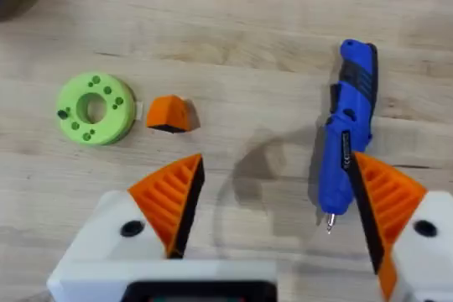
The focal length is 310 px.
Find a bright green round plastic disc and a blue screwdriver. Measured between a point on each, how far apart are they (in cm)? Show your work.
Bright green round plastic disc: at (91, 84), depth ≈ 37.3 cm
Blue screwdriver: at (354, 92), depth ≈ 35.2 cm
Gap in the image plane ≈ 31.4 cm
Depth gap = 37.3 - 35.2 = 2.1 cm
Distance = sqrt(gap in the image plane^2 + depth gap^2) = sqrt(31.4^2 + 2.1^2) = 31.5 cm
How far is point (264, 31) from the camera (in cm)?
39.2
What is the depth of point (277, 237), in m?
0.384
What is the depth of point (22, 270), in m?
0.383
